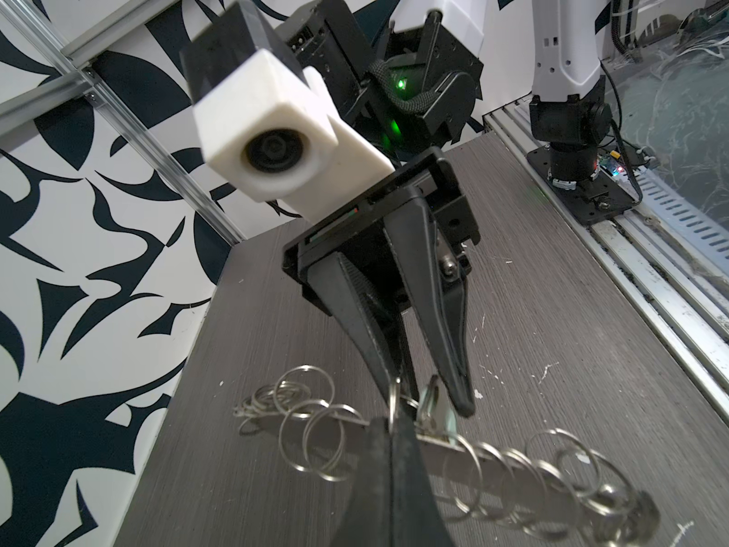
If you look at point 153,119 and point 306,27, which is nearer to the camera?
point 306,27

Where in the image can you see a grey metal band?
(494, 466)

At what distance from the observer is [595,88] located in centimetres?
34.0

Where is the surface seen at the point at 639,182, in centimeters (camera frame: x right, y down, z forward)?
(39.5, -12.2, 40.4)

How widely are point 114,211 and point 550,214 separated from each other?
2.598 feet

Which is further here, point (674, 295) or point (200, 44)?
point (674, 295)

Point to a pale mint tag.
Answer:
(434, 413)

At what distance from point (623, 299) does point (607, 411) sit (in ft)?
0.411

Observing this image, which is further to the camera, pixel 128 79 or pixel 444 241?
pixel 128 79

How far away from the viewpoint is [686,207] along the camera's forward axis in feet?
1.155

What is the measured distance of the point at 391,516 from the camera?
63 mm

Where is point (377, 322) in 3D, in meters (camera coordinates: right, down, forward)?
(0.007, 0.021, 0.144)

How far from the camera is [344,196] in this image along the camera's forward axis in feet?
0.533

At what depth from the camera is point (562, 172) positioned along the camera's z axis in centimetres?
43.5

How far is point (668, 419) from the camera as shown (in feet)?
0.838

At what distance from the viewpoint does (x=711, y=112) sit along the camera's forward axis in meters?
0.413

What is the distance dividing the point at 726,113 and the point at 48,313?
1.045m

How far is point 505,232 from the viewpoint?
463 millimetres

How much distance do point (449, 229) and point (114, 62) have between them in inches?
31.36
